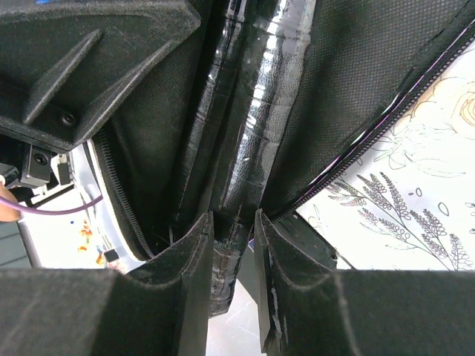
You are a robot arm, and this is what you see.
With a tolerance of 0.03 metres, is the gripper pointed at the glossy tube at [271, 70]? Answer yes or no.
No

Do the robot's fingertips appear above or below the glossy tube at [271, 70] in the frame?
Below

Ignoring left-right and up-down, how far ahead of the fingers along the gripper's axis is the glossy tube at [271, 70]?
Roughly 2.5 centimetres

